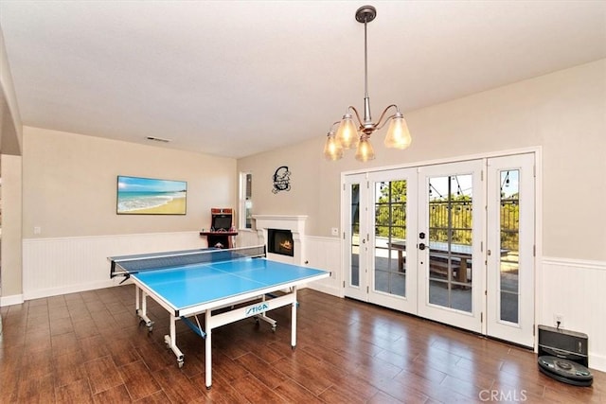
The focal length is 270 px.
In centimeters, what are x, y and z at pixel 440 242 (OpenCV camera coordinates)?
(175, 52, 346)

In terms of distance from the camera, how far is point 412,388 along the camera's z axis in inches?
86.0

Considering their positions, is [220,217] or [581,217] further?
[220,217]

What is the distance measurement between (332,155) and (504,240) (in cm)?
230

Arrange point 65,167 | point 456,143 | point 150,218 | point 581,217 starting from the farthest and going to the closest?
1. point 150,218
2. point 65,167
3. point 456,143
4. point 581,217

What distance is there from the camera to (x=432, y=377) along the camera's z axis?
232 centimetres

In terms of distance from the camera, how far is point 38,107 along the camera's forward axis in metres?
3.51

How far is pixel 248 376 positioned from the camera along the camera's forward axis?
2.34 m

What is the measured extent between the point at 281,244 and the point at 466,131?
3827mm

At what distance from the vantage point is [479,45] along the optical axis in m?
2.21

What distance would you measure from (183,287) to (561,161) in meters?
3.70

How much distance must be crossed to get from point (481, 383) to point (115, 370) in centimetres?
311

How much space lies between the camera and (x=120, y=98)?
3.24m

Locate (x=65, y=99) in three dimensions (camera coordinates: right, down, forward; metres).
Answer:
(-2.85, -1.23, 3.27)

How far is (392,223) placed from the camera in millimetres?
3941

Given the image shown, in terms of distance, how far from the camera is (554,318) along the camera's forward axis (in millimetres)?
2660

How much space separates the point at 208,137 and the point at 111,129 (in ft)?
4.92

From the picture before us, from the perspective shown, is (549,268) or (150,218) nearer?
(549,268)

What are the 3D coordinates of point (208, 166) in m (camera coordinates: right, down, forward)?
(-2.22, -0.83, 6.42)

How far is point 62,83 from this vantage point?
9.36ft

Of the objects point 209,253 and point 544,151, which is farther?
point 209,253

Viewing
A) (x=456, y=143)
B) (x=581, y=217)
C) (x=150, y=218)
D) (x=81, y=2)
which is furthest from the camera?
(x=150, y=218)

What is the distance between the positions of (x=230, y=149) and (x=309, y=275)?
12.8 feet
